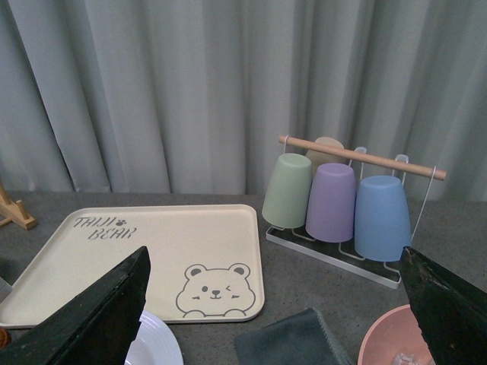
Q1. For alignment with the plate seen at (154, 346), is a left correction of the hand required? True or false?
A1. true

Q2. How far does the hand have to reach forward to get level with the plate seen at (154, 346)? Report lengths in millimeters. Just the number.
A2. 138

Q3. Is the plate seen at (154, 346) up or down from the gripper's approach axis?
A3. down

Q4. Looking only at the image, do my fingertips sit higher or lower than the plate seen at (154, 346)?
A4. higher

